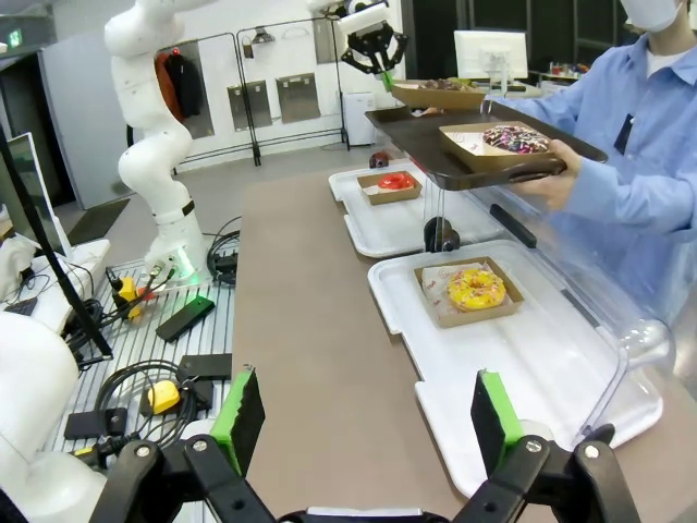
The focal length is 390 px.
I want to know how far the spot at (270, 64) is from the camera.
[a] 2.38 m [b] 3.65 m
[b]

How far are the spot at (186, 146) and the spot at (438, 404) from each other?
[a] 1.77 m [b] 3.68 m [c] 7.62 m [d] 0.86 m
[d]

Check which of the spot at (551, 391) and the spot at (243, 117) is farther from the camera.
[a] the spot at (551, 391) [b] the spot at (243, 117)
[b]

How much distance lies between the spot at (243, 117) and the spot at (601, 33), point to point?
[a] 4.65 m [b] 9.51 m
[a]

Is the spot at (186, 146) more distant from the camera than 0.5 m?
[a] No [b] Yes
[b]

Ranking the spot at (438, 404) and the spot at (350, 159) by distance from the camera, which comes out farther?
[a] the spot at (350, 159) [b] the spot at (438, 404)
[a]

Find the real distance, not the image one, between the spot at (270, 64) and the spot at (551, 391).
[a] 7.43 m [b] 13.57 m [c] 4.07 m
[c]

